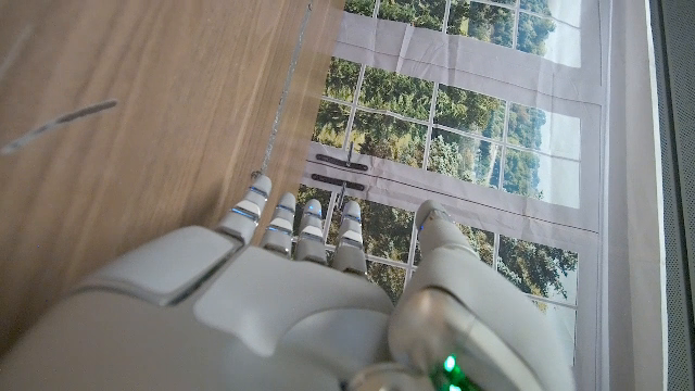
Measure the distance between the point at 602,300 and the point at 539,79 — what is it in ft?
1.77

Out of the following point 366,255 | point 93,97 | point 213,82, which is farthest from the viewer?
point 366,255

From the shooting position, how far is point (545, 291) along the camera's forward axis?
0.56 metres

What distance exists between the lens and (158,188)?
0.13 m

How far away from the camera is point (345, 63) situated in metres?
0.63

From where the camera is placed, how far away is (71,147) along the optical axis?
8.3cm

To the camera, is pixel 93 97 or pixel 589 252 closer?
pixel 93 97

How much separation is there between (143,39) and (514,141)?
28.94 inches

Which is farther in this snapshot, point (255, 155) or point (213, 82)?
point (255, 155)

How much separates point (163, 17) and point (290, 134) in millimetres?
271

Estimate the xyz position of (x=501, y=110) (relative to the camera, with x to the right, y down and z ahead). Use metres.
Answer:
(0.395, -0.230, 0.640)

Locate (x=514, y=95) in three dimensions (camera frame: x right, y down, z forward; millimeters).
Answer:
(437, -272, 651)

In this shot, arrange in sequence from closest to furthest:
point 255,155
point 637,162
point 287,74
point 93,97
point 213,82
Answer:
point 93,97
point 213,82
point 255,155
point 287,74
point 637,162

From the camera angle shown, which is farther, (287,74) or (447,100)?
(447,100)

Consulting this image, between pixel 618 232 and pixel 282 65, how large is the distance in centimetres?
83.2

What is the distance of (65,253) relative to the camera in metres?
0.09

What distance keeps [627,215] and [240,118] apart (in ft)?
2.92

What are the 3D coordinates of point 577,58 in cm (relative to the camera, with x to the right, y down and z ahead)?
(64.3, -38.5, 69.0)

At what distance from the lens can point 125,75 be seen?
9.7 centimetres

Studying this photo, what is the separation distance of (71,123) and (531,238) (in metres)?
0.73

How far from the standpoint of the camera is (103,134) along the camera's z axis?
0.09 m

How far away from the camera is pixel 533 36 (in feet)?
2.26

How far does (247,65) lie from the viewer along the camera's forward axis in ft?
0.64
